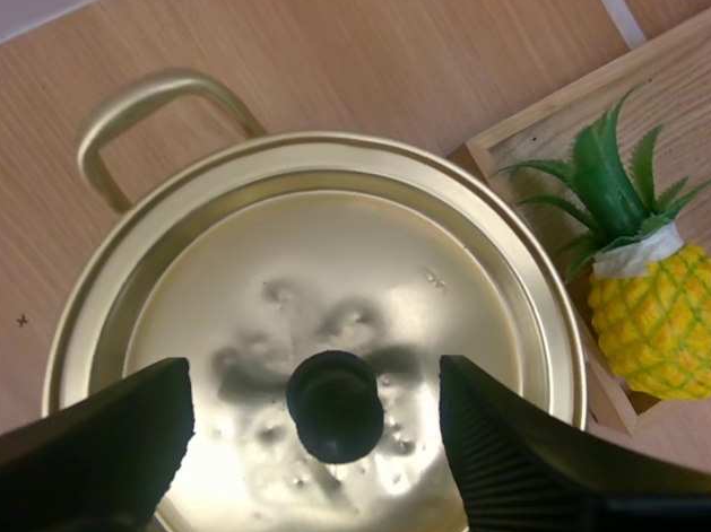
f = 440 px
1. Which is closer: the knob seen at 334,406, point 54,471?
Point 54,471.
2. Which is closer: point 591,142, point 153,167?
Point 591,142.
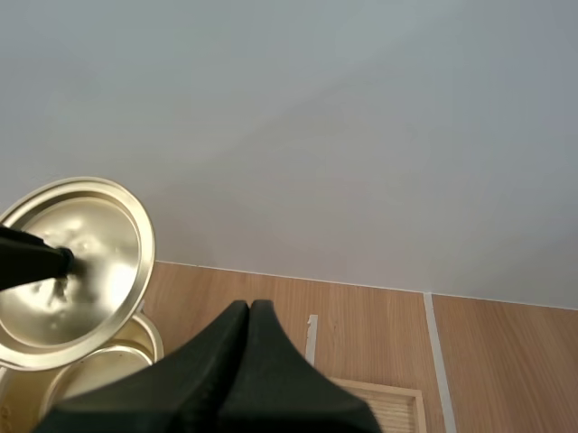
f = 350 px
3. Which is closer: the pot seen at 86,380, point 94,216?
Point 94,216.
4. Which is closer: point 394,105, point 104,342?
Point 104,342.
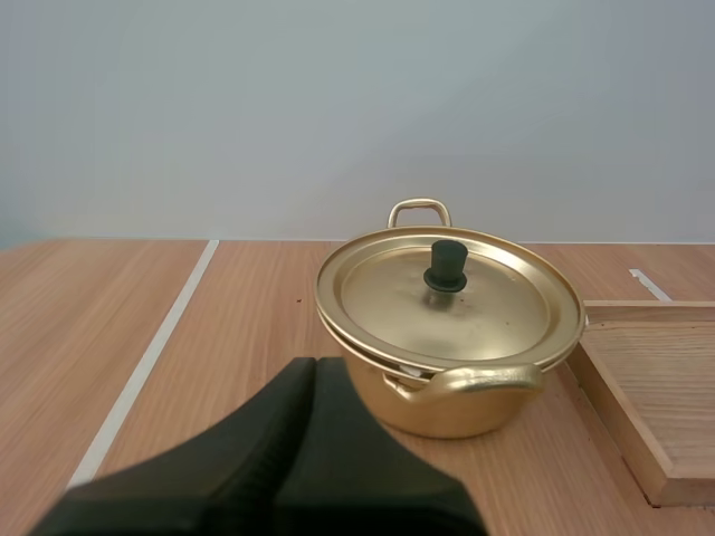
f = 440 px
5. Which is closer: point 152,420, the pot seen at 459,395?
The pot seen at 459,395.
6. Which is closer: point 200,401, point 513,353?
Point 513,353.
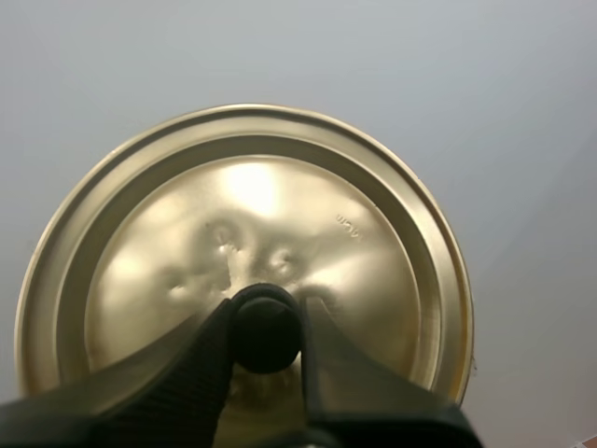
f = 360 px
7. Which is closer: point 471,147, point 145,85?
Point 145,85.
